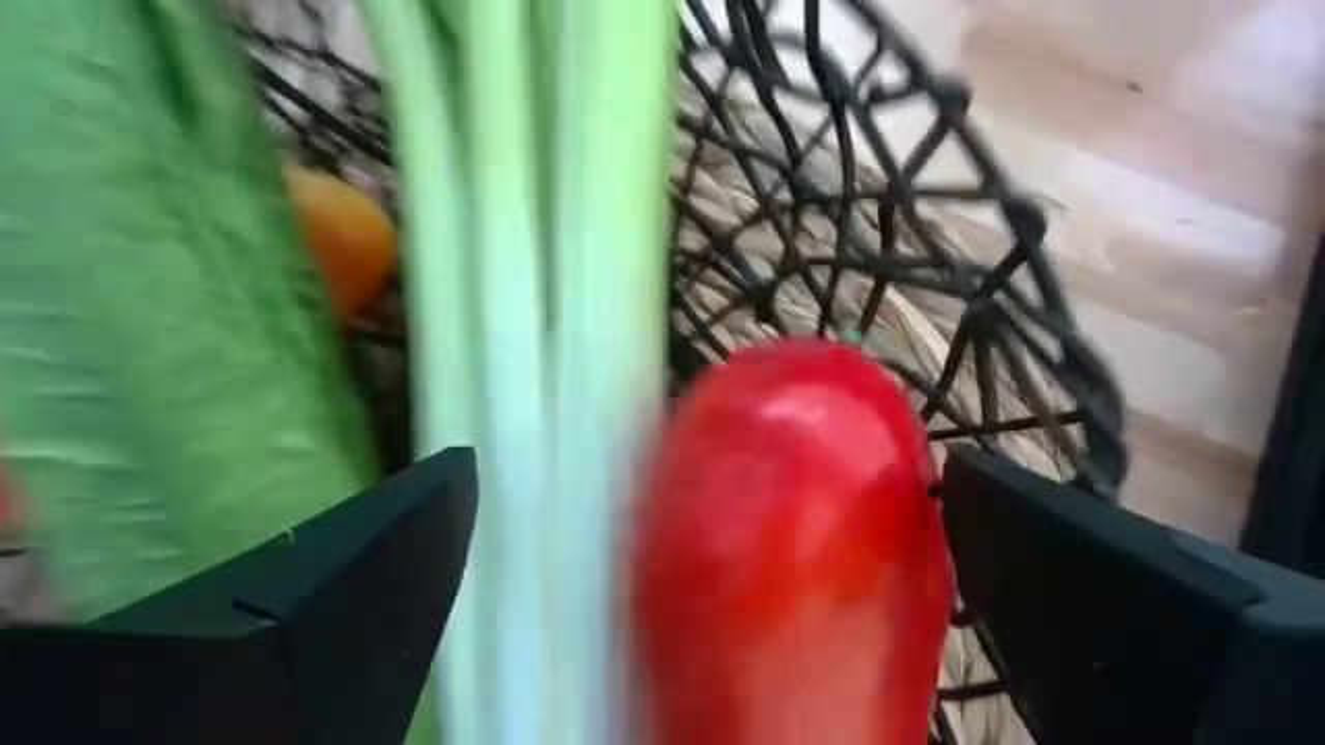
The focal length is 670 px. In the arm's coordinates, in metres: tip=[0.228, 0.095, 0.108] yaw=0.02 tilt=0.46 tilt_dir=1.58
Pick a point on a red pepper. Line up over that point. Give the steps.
Red pepper: at (798, 541)
Spot straight below the gripper: (725, 489)
Offset right in the picture ≈ 0.011 m
Offset up in the picture ≈ -0.008 m
Picture right, in the arm's axes = (cos(yaw), sin(yaw)) = (cos(0.02), sin(0.02)) = (1.000, 0.020)
Picture up, in the arm's axes = (-sin(yaw), cos(yaw)) = (-0.020, 1.000)
Move = offset right × picture right + offset up × picture up = 0.011 × (1.000, 0.020) + (-0.008) × (-0.020, 1.000) = (0.011, -0.008) m
New position = tip + move = (0.228, 0.095) + (0.011, -0.008) = (0.239, 0.087) m
Distance to move = √(0.011² + (-0.008)²) = 0.014 m
Lined up before moving (within 0.02 m)? 0.014 < 0.02, so yes
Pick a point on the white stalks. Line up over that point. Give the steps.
White stalks: at (526, 311)
Spot straight below the gripper: (725, 489)
Offset right in the picture ≈ -0.035 m
Offset up in the picture ≈ 0.031 m
Picture right, in the arm's axes = (cos(yaw), sin(yaw)) = (cos(0.02), sin(0.02)) = (1.000, 0.020)
Picture up, in the arm's axes = (-sin(yaw), cos(yaw)) = (-0.020, 1.000)
Move = offset right × picture right + offset up × picture up = -0.035 × (1.000, 0.020) + 0.031 × (-0.020, 1.000) = (-0.036, 0.030) m
New position = tip + move = (0.228, 0.095) + (-0.036, 0.030) = (0.192, 0.125) m
Distance to move = √((-0.036)² + 0.030²) = 0.047 m
Lined up before moving (within 0.02 m)? 0.047 ≥ 0.02, so no
